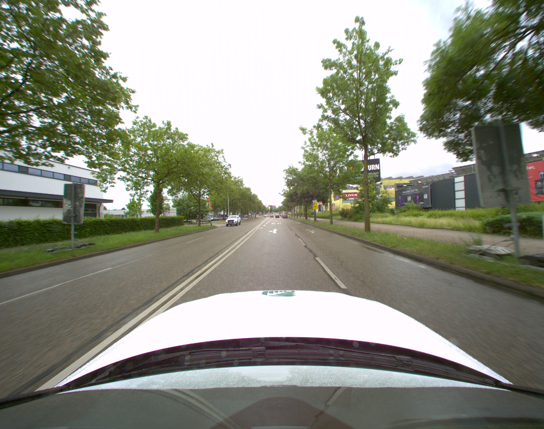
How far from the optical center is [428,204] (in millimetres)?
28379

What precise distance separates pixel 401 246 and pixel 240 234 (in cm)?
1147

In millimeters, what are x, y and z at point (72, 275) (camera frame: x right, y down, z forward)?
(-6133, 1845, 6146)

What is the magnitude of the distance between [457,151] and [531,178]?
18.9 meters

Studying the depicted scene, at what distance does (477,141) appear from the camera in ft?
16.7

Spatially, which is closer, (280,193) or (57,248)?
(57,248)

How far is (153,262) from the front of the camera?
7223mm

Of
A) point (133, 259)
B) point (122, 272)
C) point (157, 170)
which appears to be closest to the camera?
point (122, 272)

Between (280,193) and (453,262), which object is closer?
(453,262)

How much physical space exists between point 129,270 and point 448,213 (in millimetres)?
21471

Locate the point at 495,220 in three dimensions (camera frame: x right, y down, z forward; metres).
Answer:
(11.13, 0.37, 10.30)

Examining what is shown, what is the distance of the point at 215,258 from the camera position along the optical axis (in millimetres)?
7306

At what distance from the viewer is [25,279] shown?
235 inches

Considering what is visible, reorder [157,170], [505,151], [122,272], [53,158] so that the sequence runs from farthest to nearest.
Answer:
[157,170] > [53,158] > [122,272] > [505,151]

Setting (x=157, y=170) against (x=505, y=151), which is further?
(x=157, y=170)

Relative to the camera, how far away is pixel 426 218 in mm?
16428

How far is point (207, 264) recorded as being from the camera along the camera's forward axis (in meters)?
6.34

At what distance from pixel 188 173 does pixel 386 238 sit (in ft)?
53.6

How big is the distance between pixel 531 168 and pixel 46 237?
122ft

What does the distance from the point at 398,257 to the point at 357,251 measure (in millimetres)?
1609

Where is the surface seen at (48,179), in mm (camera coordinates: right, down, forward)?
(-30016, -4422, 26878)

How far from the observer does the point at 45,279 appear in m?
5.76

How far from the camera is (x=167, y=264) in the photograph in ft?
21.6
